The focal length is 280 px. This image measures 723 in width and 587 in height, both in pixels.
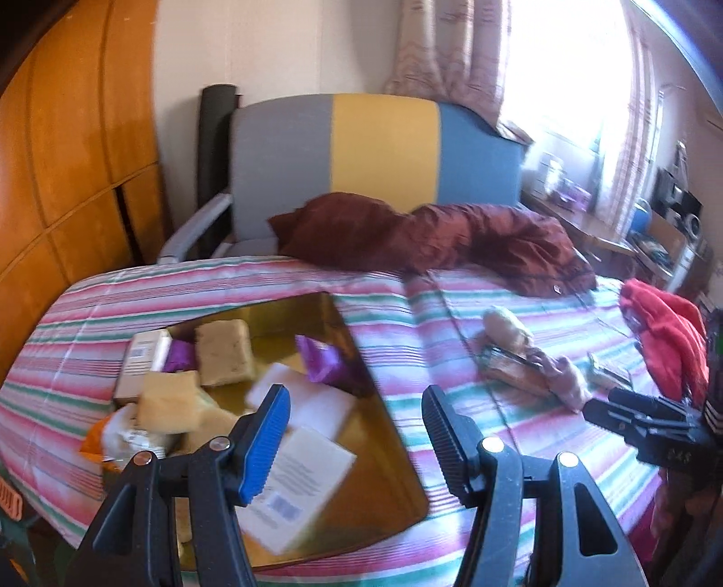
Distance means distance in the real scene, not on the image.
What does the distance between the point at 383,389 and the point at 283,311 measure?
152mm

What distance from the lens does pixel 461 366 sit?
31.6cm

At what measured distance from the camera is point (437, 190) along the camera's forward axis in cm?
89.3

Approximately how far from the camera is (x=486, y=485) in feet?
0.199

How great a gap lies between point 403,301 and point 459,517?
0.308m

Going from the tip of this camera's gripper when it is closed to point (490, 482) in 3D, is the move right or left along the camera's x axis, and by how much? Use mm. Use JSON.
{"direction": "right", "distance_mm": 37}

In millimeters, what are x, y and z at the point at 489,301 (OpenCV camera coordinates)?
(222, -24, 423)

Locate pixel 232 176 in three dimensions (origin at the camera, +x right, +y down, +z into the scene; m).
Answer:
(-0.447, -0.508, 0.848)

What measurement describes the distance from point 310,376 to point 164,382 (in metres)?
0.138

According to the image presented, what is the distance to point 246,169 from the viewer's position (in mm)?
839

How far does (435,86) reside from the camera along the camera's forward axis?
77.2 centimetres

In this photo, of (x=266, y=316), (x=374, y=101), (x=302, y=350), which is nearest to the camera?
(x=302, y=350)

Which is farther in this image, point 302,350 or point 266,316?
point 266,316

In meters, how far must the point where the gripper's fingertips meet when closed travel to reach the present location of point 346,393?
0.131

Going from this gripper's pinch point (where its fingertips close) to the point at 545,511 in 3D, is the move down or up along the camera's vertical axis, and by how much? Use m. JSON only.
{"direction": "down", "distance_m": 0.022}

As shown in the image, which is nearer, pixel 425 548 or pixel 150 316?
pixel 425 548

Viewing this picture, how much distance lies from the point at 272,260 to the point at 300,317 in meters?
0.193

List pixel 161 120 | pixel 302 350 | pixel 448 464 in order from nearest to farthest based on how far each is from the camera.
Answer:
pixel 448 464
pixel 302 350
pixel 161 120

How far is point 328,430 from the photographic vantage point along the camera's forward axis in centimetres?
22.8

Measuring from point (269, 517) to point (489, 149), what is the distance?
1.156 m

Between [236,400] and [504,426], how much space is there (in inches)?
11.56

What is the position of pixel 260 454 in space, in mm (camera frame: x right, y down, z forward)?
(-31, 45, 79)

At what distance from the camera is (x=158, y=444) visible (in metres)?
0.176

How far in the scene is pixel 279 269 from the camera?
1.511 ft

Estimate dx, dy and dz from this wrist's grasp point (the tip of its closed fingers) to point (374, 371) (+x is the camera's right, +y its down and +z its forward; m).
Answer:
(0.022, 0.027, 0.178)

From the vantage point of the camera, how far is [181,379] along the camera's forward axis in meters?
0.213

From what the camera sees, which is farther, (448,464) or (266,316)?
(266,316)
